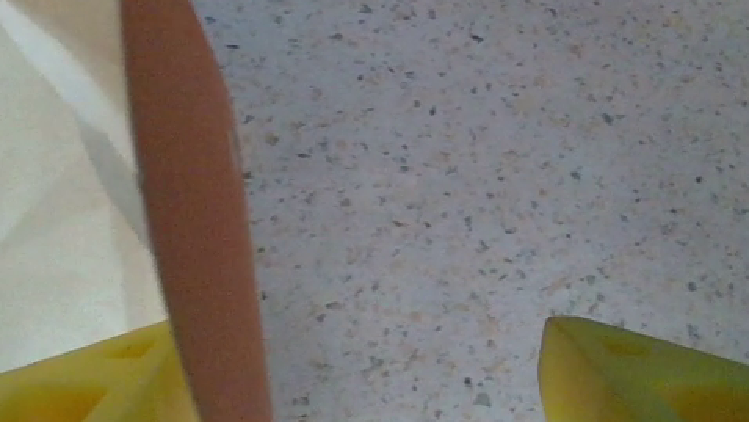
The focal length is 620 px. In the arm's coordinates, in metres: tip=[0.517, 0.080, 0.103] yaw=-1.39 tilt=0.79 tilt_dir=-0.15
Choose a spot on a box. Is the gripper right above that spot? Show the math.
Box: at (47, 134)
Where the gripper would land: (278, 326)
Error right in the image ≈ -0.067 m
Error up in the image ≈ 0.053 m
Image right, in the arm's axes = (cos(yaw), sin(yaw)) = (cos(-1.39), sin(-1.39)) = (0.180, -0.984)
Image up, in the arm's axes = (-sin(yaw), cos(yaw)) = (0.984, 0.180)
Move = error right * image right + error up * image up = -0.067 * (0.180, -0.984) + 0.053 * (0.984, 0.180) = (0.040, 0.075) m
New position = tip + move = (0.517, 0.080) + (0.040, 0.075) = (0.557, 0.155) m
Distance to move = sqrt(0.040^2 + 0.075^2) = 0.085 m
Lined up (within 0.02 m)? 0.085 >= 0.02, so no
